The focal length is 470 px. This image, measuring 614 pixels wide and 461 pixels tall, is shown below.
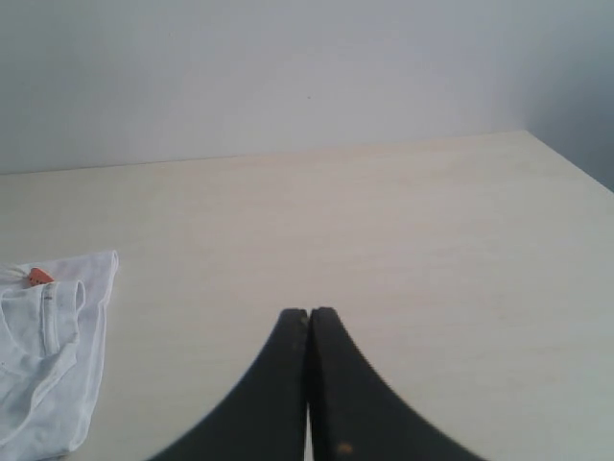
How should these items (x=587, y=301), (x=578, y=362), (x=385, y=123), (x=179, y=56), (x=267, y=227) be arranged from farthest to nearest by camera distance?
(x=385, y=123), (x=179, y=56), (x=267, y=227), (x=587, y=301), (x=578, y=362)

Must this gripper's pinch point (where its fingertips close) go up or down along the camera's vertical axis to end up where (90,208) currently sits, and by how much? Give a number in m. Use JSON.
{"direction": "up", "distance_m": 0.038}

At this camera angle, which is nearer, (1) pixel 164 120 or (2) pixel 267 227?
(2) pixel 267 227

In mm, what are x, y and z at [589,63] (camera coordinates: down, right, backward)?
(-208, 398, -669)

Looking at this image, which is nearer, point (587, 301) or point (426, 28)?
point (587, 301)

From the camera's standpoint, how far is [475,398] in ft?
1.107

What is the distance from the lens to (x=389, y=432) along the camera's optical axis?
67mm

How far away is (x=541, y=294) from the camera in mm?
422

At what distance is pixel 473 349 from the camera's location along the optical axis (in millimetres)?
373

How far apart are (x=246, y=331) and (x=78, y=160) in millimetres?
420

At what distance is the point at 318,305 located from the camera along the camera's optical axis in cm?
42.1

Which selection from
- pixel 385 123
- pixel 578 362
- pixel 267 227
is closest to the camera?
pixel 578 362

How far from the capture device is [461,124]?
27.77 inches

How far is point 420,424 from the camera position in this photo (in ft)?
0.229

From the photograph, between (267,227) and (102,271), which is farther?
(267,227)

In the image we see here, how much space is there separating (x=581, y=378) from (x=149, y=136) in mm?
570

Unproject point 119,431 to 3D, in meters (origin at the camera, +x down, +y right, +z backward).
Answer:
(0.149, -0.126, -0.325)

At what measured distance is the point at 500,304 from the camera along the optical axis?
1.354 feet

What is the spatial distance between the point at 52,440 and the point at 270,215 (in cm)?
30.5

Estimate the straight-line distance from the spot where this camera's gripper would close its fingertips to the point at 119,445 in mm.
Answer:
262

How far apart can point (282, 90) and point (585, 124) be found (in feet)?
1.540

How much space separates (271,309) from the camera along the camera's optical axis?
0.419 metres

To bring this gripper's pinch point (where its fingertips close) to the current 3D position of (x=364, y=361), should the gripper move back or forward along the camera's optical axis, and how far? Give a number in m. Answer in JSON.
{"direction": "back", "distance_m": 0.030}

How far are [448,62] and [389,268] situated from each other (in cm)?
33.4

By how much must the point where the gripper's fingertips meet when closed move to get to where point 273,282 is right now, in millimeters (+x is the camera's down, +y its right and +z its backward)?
(33, -31, -330)

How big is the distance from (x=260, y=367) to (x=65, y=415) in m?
0.318

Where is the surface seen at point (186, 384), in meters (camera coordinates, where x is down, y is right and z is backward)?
(0.128, -0.089, -0.355)
